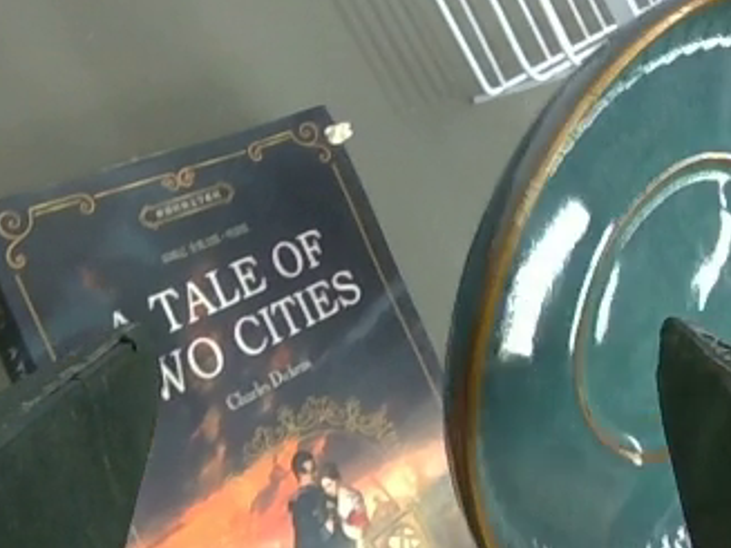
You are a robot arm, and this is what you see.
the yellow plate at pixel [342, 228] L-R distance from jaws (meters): no yellow plate in this image
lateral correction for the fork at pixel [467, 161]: can't see any fork
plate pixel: [678, 298]
